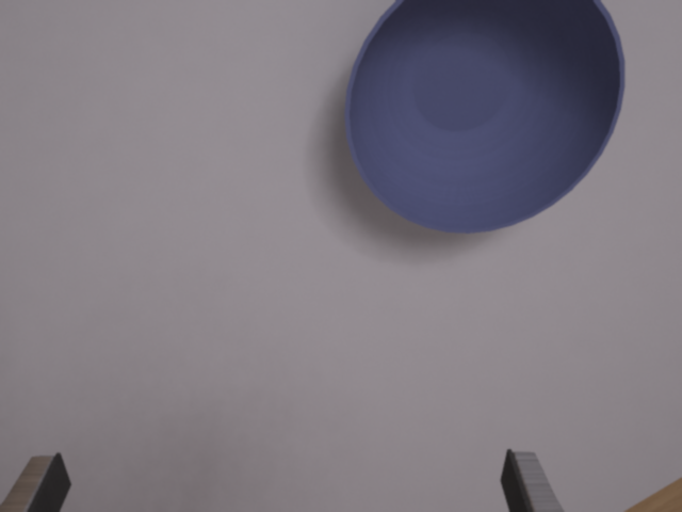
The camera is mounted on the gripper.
How much is the distance from point (570, 406) to the bowl @ (483, 107), in m? Round it.
0.34
Along the viewing direction, how far away is the bowl @ (483, 107), in m? Round it.
0.42
depth from camera for point (570, 406)
In m, please. Round it.
0.59
Camera distance of point (627, 48), in m? Round it.
0.41
